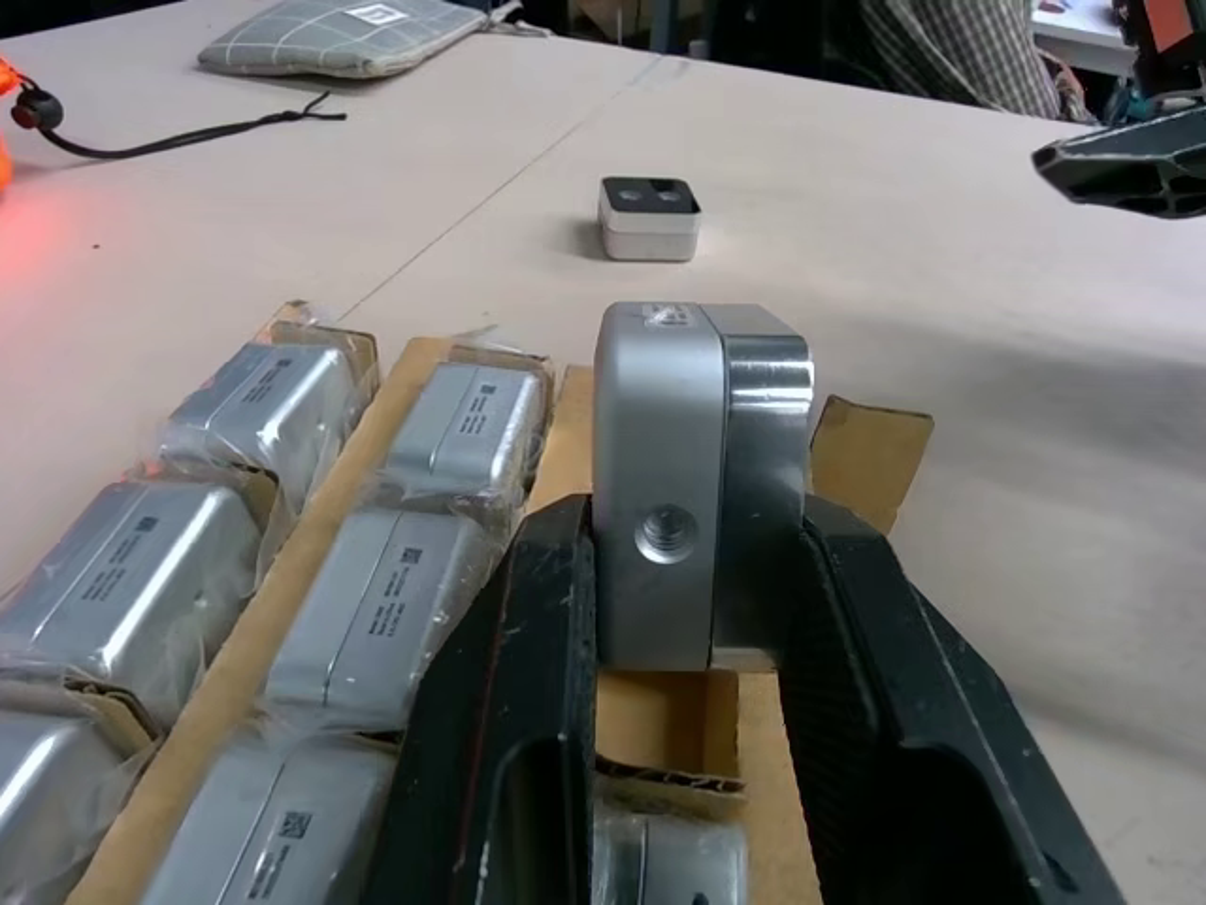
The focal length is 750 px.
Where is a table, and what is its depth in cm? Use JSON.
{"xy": [980, 340], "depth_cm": 29.3}
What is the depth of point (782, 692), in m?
0.084
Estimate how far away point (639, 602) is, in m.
0.086
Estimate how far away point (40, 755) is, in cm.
9.9
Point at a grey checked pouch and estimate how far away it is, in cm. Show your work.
Pixel: (342, 31)
Edge pixels: (213, 40), (460, 40)
Span in pixels = 460 - 213 = 247 px
Real span ≈ 16.9 cm
Distance = focal length · real span / span in pixels = 750 · 16.9 / 247 = 51.3 cm
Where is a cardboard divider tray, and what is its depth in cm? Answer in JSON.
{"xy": [858, 444], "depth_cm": 17.6}
